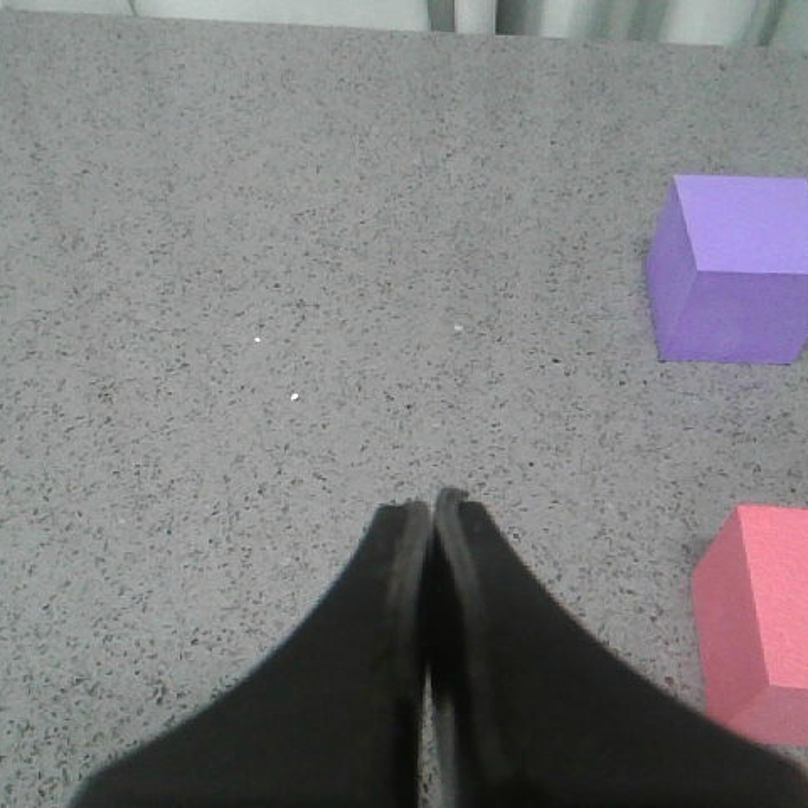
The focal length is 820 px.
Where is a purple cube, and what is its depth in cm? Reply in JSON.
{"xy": [748, 270], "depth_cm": 33.9}
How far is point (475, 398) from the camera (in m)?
0.370
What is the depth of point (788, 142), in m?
0.488
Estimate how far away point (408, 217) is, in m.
0.442
